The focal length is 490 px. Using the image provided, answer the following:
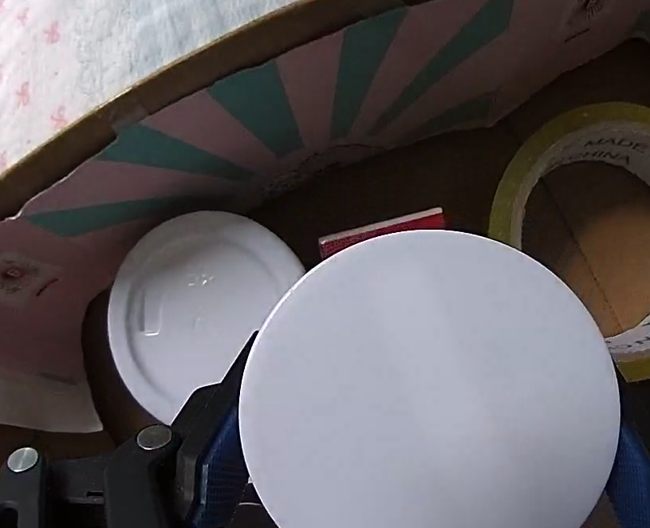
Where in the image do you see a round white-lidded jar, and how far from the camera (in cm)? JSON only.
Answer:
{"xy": [427, 414], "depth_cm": 7.9}

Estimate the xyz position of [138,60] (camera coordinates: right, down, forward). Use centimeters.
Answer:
(-9.9, -9.8, 22.1)

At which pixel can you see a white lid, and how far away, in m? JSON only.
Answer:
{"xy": [188, 301], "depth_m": 0.146}

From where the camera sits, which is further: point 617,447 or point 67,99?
point 67,99

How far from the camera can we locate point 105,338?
0.201m

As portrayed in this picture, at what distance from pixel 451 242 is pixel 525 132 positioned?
0.122 m

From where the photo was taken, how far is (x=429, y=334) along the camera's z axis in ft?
0.271

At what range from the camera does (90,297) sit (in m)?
0.200

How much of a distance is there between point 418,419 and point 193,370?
0.280 feet

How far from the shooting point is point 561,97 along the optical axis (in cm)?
18.0

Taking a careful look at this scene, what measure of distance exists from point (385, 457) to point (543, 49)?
142 millimetres

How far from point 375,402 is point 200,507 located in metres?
0.036

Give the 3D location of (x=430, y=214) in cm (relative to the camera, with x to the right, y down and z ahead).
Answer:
(3.3, -1.6, 15.2)

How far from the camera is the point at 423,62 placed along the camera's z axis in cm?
13.3

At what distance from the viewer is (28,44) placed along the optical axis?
238 millimetres

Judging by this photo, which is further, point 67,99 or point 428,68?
point 67,99

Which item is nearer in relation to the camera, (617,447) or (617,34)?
(617,447)

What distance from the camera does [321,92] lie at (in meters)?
0.134

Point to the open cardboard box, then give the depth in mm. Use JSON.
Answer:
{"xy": [352, 4], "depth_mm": 105}

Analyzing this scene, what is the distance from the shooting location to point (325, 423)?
81 mm
